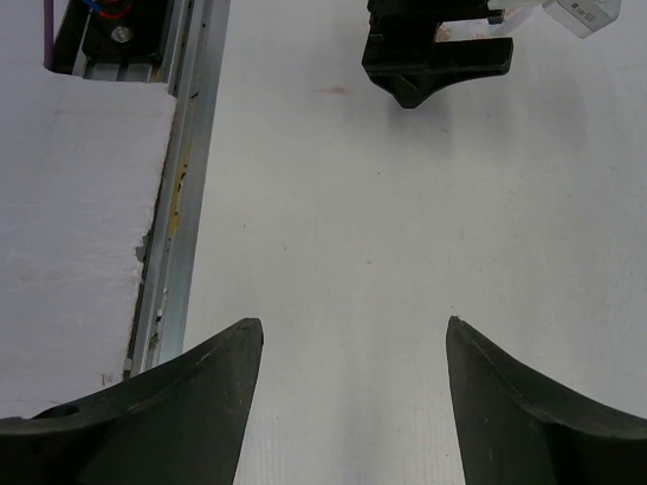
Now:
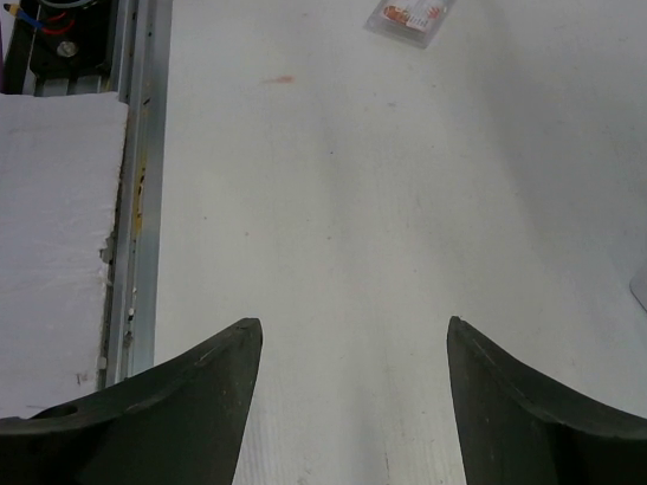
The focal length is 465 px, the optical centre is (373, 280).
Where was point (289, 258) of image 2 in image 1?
[326, 279]
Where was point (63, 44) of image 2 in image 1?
[118, 29]
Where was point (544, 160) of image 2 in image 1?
[594, 206]
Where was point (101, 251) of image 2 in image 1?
[136, 249]
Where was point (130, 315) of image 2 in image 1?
[158, 316]
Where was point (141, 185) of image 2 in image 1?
[181, 182]
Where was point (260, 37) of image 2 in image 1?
[317, 43]
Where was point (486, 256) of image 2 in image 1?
[526, 300]
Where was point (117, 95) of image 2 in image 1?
[167, 86]
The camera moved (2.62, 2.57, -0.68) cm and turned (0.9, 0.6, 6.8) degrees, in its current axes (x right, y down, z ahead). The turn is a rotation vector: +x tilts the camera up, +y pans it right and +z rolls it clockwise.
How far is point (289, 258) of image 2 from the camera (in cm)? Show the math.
In image 1: (326, 279)
Lens distortion: small
Without the rotation = (326, 279) rotated by (-0.9, -0.6, -6.8) degrees = (322, 292)
Disparity in y = 292 − 258 = 34 px
Pixels from centre = 292 − 280 = 12 px
Depth = (focal length × move down − pixels from centre × move ahead) ÷ disparity = (465 × 2.57 − 12 × (-0.68)) ÷ 34 = (1195.05 − (-8.16)) ÷ 34 = 1203.21 ÷ 34 = 35.4 cm
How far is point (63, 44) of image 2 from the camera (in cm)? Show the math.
In image 1: (118, 29)
Lens distortion: small
Without the rotation = (118, 29) rotated by (-0.9, -0.6, -6.8) degrees = (86, 69)
Disparity in y = 69 − 44 = 25 px
Pixels from centre = 69 − 280 = -211 px
Depth = (focal length × move down − pixels from centre × move ahead) ÷ disparity = (465 × 2.57 − (-211) × (-0.68)) ÷ 25 = (1195.05 − 143.48) ÷ 25 = 1051.57 ÷ 25 = 42.1 cm
